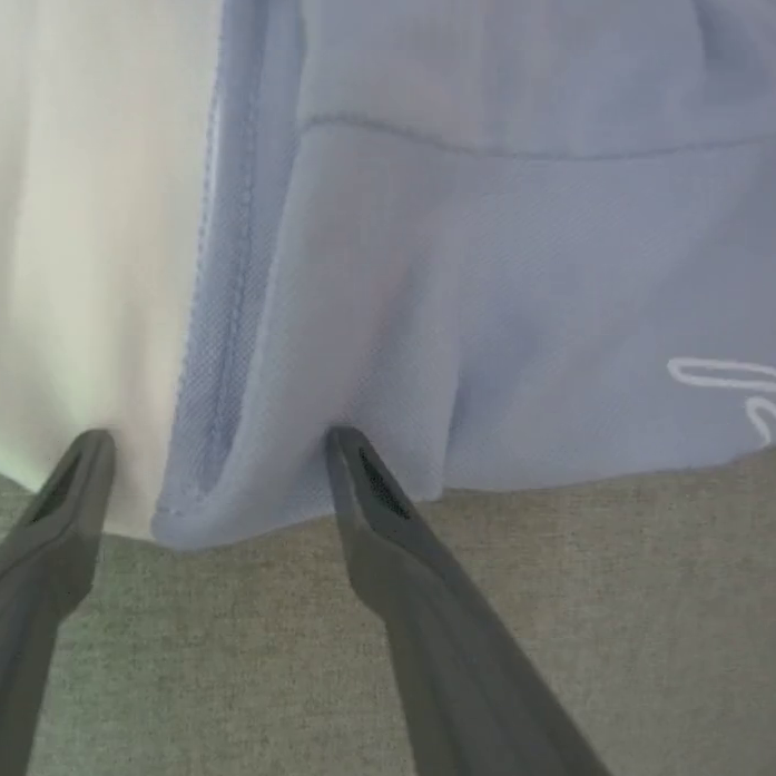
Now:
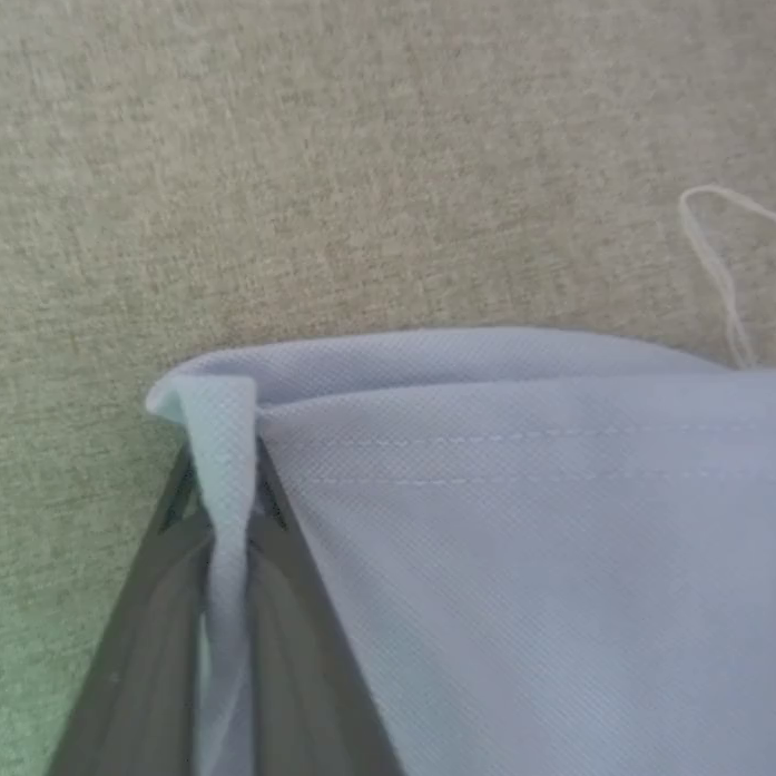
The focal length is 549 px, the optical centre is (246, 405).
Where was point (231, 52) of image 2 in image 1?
out of view
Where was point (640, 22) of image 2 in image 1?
out of view
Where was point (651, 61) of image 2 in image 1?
out of view
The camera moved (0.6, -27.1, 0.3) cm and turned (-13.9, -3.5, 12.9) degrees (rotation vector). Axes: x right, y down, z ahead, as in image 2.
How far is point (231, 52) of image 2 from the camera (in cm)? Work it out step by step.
In image 1: out of view, so can't triangulate
Depth by eye ≈ 9.2 cm
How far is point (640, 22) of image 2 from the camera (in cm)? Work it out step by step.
In image 1: out of view, so can't triangulate
Depth by eye ≈ 10.5 cm
